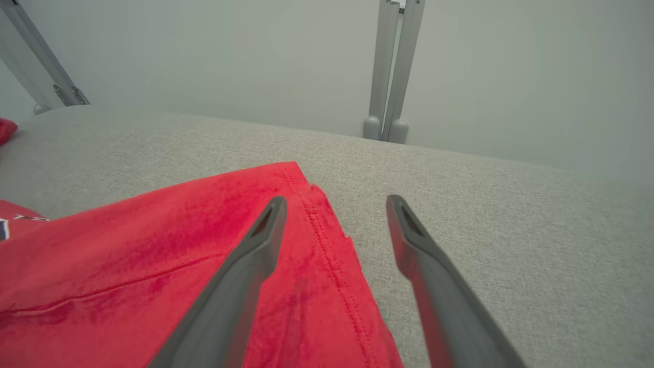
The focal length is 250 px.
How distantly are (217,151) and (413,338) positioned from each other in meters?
0.276

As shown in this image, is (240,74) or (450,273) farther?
(240,74)

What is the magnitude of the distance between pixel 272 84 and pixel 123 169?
0.410m

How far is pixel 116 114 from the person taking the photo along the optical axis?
389mm

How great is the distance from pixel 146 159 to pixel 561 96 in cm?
69.4

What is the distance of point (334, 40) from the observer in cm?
50.6

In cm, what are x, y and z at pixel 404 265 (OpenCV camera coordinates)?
(2.6, 2.7, 8.4)

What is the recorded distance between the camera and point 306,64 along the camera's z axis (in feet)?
1.819

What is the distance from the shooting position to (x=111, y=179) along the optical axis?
270 mm

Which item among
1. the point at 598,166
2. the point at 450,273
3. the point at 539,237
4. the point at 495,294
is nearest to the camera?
the point at 450,273

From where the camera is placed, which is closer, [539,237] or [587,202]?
[539,237]

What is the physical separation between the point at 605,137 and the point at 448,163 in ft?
1.524

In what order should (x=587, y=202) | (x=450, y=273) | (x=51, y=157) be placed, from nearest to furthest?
(x=450, y=273) → (x=587, y=202) → (x=51, y=157)

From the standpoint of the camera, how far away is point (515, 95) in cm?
48.7

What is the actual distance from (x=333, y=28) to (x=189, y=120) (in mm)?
326

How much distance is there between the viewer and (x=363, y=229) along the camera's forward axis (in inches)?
8.66

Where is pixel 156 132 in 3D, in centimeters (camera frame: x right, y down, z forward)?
(-23.7, -7.1, 34.4)

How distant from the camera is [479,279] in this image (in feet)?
0.620

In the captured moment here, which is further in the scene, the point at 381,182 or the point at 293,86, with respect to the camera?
the point at 293,86

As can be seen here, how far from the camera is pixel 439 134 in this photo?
1.943 ft

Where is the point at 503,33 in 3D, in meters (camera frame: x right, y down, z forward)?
(0.305, -0.259, 0.427)

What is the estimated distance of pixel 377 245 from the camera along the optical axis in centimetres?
20.9

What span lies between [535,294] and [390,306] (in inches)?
4.33
